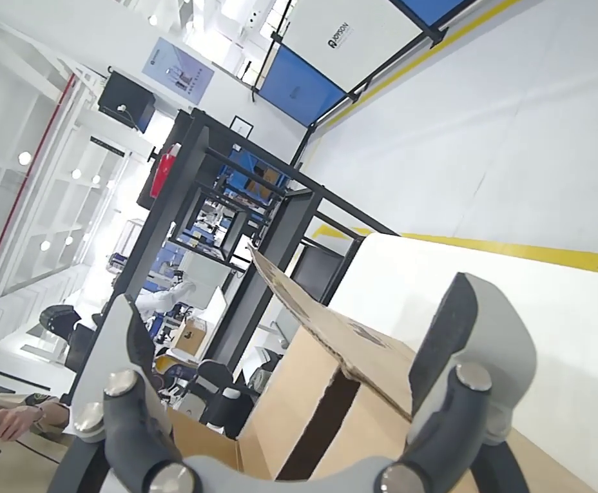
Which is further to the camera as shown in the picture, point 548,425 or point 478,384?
point 548,425

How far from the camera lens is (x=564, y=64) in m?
1.227

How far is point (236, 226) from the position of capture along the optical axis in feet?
6.248

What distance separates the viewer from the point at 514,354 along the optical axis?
0.076 m

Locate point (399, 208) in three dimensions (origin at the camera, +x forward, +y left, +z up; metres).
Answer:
(1.861, -0.599, 0.209)

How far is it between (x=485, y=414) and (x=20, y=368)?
5.861 metres

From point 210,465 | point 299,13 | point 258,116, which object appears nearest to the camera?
point 210,465

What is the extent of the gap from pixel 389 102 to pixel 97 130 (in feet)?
14.531

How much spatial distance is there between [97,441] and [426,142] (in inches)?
83.81

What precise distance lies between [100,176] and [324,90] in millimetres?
3917

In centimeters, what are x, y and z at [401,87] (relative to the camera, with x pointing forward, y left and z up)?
(265.5, -87.7, 134.4)

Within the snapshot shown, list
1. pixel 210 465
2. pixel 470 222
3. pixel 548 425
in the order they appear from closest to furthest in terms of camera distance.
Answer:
pixel 210 465, pixel 548 425, pixel 470 222

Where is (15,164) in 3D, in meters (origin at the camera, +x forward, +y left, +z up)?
(4.480, 4.160, 1.195)

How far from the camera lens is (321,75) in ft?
11.708

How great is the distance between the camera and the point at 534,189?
1.112 metres

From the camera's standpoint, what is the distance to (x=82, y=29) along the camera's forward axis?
340.1 centimetres

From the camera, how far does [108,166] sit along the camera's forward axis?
5175mm

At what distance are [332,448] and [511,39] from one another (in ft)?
7.155

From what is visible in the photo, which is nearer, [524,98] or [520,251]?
[520,251]

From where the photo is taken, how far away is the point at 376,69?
3.154 meters

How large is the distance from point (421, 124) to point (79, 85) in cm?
509.9

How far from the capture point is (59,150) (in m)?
4.659

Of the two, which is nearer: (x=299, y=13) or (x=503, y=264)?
(x=503, y=264)
